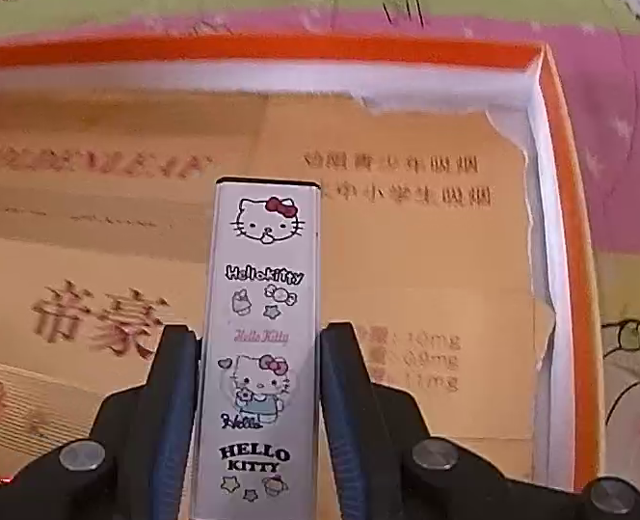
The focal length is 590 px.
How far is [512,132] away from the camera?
214 mm

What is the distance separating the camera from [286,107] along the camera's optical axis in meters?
0.234

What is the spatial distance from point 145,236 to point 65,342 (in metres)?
0.048

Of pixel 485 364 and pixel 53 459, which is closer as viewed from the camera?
pixel 53 459

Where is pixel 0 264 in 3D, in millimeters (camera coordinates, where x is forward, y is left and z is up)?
(202, 121, -4)

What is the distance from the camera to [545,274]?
183 mm

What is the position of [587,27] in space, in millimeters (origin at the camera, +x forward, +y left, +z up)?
(255, -135, 109)

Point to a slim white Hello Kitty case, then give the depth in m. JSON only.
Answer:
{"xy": [263, 345], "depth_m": 0.121}

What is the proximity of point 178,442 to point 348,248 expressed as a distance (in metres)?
0.114

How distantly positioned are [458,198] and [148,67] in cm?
13.8

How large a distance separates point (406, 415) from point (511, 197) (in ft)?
0.408

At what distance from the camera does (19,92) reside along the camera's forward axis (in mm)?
253

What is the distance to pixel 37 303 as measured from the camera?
192mm

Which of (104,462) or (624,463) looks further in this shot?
(624,463)

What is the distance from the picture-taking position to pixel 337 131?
22.5cm

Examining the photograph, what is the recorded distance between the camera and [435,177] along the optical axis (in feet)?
0.687

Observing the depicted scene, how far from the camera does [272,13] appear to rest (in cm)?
27.5
